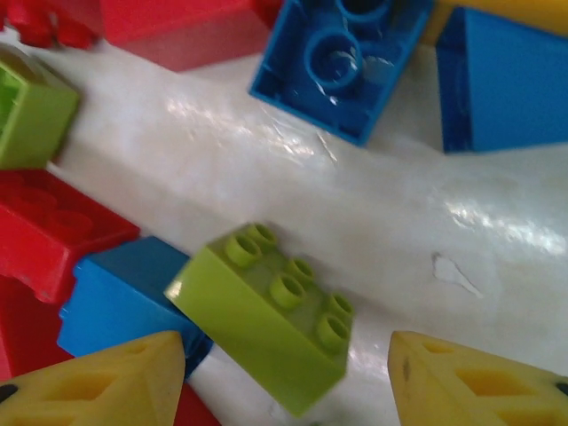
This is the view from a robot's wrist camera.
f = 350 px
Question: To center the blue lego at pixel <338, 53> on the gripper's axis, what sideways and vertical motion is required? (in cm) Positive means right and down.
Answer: [1.3, -7.1]

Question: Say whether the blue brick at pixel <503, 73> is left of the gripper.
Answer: no

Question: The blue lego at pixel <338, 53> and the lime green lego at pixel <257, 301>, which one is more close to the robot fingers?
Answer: lime green lego

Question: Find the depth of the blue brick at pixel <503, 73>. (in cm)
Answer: 6.6

